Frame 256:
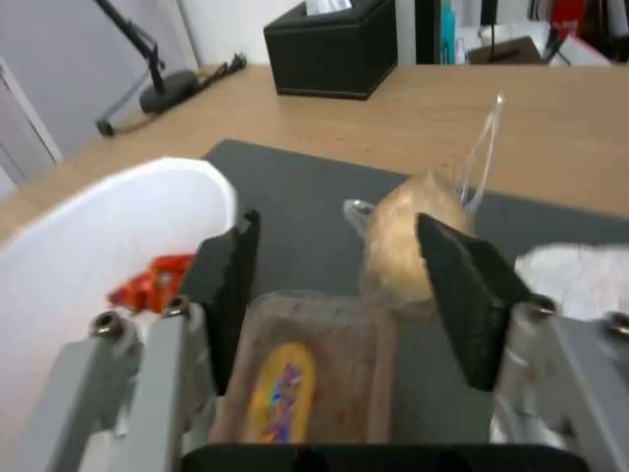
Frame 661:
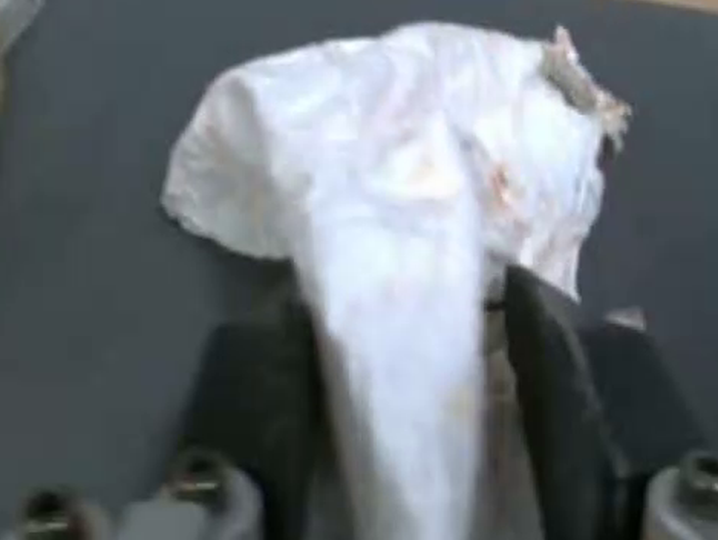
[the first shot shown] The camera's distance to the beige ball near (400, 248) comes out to 23.4 centimeters.
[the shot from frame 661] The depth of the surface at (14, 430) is 11.2 centimeters.
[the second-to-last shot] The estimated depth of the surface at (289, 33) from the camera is 53.7 centimeters.
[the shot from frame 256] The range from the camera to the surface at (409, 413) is 20.6 centimeters.
